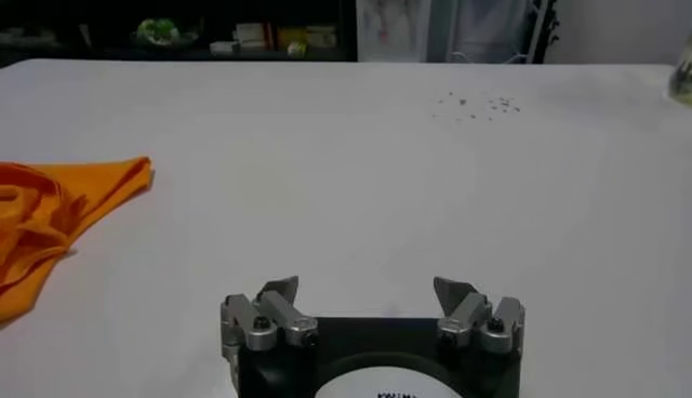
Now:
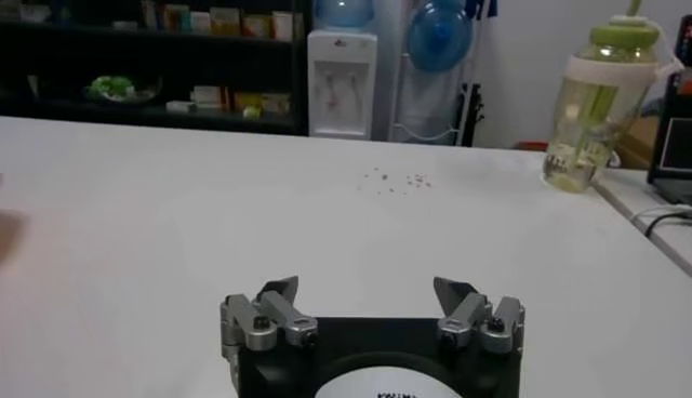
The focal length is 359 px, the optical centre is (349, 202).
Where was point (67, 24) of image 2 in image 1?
out of view
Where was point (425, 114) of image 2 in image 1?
[487, 39]
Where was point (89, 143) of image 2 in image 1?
[136, 80]
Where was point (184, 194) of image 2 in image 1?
[236, 128]
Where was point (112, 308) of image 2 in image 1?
[171, 252]
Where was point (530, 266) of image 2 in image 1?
[667, 204]
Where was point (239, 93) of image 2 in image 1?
[282, 28]
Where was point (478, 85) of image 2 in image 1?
[554, 1]
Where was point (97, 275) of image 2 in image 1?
[153, 216]
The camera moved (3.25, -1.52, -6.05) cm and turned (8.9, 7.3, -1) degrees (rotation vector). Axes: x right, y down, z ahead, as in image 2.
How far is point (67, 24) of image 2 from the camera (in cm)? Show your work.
In image 1: out of view, so can't triangulate
Depth by eye: about 170.3 cm
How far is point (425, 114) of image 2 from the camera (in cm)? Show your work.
In image 1: (487, 39)
Lens distortion: small
With the camera's turn undone = (487, 39) rotated by (-8.9, -7.3, 1) degrees = (433, 109)
Parallax in x = 433 - 425 = 8 px, too small to triangulate
Depth by eye: about 193.9 cm
